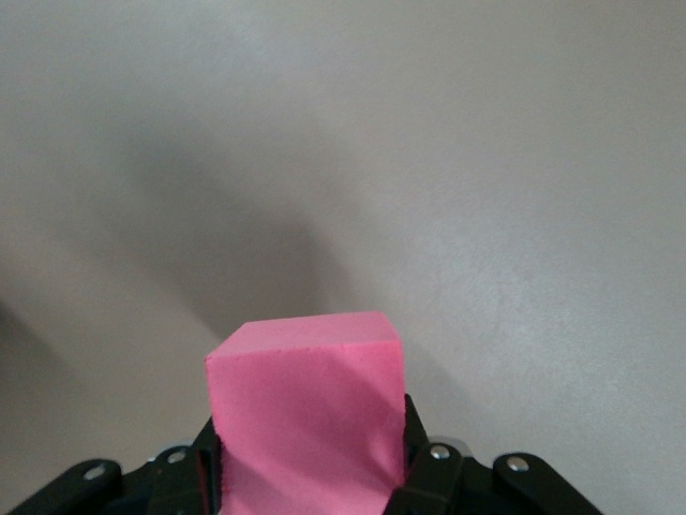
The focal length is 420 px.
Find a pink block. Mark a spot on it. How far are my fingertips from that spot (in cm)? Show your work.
Where the fingertips would meet: at (318, 410), depth ≈ 16.4 cm
Pink block: at (308, 388), depth ≈ 12.1 cm
Forward = object depth - fingertip depth = 12.1 - 16.4 = -4.3 cm
Right of the fingertips ≈ 0.0 cm
Down from the fingertips ≈ -2.2 cm
Straight-line distance = √(forward² + right² + down²) = √((-4.3)² + 0.0² + (-2.2)²) = 4.8 cm
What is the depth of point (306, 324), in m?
0.161
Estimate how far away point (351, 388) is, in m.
0.121
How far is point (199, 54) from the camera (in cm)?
24.0
